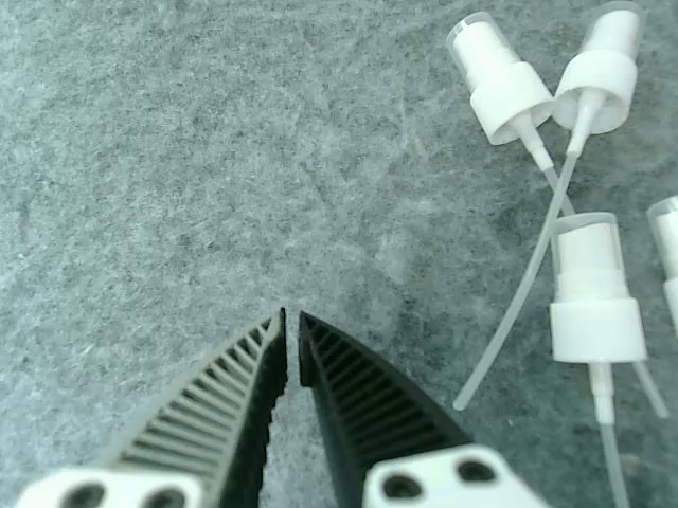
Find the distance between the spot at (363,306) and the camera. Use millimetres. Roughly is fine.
Somewhere near 160 millimetres.
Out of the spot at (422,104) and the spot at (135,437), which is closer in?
The spot at (135,437) is in front.
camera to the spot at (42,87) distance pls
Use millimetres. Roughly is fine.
I'd estimate 207 millimetres.
